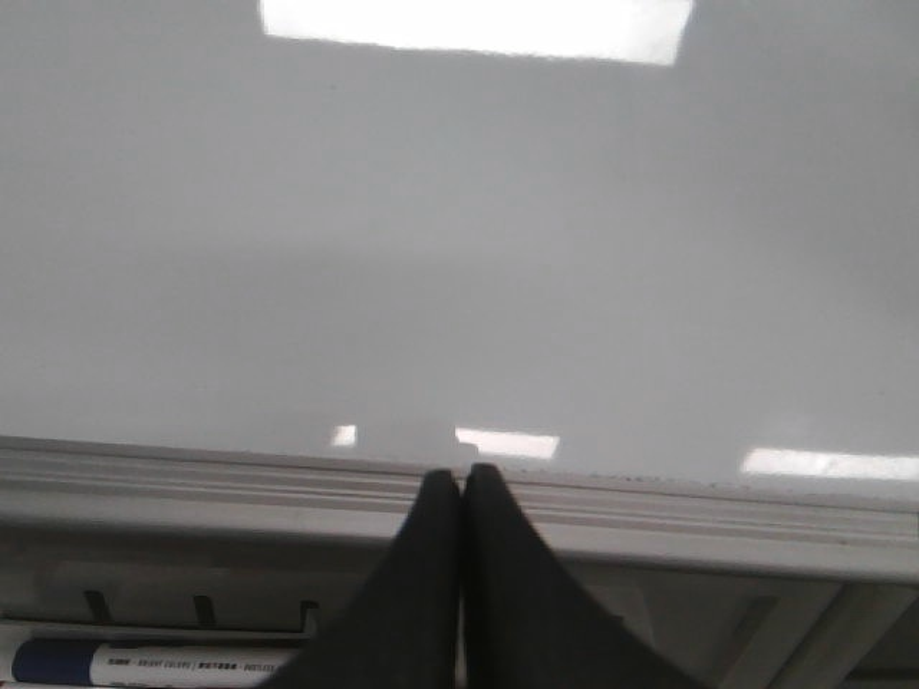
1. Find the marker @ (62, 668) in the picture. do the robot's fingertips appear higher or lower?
In the picture, the robot's fingertips appear higher than the marker @ (62, 668).
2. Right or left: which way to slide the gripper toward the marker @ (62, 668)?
To bring the tool in line with the marker @ (62, 668), nudge it left.
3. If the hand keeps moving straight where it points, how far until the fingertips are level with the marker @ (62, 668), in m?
Only counting the approach direction, the marker @ (62, 668) is forward of the fingertip plane by 0.096 m.
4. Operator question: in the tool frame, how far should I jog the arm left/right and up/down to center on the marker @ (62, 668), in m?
Aligning the claw with the marker @ (62, 668) in gripper coordinates takes 0.142 m to the left and 0.129 m down.
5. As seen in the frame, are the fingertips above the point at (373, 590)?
Yes.
